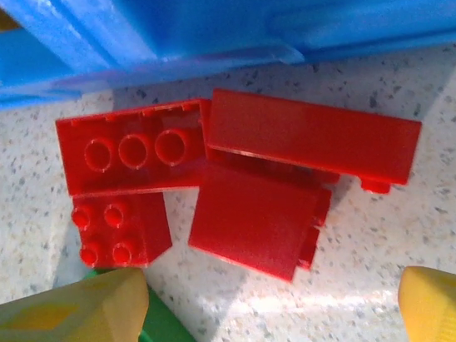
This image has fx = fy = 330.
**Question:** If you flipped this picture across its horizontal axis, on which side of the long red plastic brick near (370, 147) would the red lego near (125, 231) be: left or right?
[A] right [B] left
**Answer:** B

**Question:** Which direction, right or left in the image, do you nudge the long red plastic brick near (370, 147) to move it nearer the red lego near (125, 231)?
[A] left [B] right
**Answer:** A

